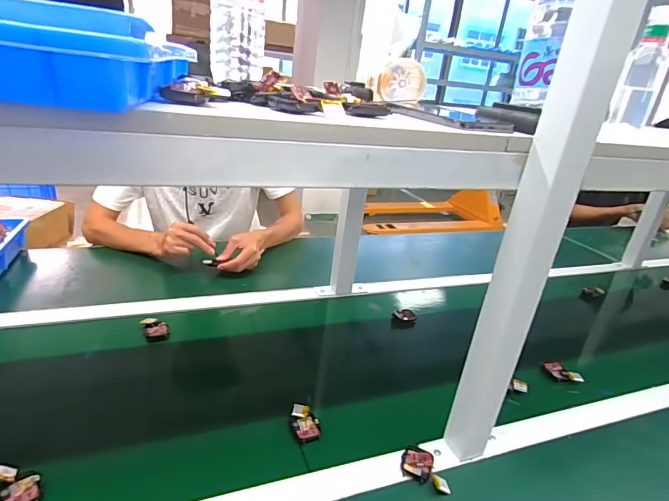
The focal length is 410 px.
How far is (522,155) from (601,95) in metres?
0.081

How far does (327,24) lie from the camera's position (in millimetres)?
2321

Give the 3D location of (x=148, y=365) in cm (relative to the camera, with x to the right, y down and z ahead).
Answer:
(-53.3, 32.9, 117.0)

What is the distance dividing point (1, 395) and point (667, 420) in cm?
174.7

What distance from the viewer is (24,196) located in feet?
7.542

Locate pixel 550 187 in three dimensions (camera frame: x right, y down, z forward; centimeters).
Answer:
(20.8, -6.1, 40.3)

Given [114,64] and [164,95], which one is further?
[164,95]

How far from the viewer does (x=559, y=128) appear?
1.291ft

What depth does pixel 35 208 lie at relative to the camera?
2114 mm

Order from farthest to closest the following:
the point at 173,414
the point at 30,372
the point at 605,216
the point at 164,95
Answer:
the point at 605,216
the point at 30,372
the point at 173,414
the point at 164,95

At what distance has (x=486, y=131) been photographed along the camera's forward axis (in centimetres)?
40.9

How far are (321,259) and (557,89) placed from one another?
0.757m

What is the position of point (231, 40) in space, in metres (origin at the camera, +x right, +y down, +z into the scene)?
(-0.129, -0.264, 0.512)

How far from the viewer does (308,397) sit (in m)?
1.124

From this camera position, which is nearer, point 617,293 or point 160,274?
point 160,274

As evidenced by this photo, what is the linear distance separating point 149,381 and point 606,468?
3.545 feet

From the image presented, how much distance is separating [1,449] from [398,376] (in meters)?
1.365

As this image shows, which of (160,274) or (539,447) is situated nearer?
(539,447)

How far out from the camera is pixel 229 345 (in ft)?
3.907

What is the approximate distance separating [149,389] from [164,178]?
1045mm

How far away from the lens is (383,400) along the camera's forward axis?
843mm

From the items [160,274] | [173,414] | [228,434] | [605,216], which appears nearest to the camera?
[228,434]

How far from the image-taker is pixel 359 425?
0.859 m
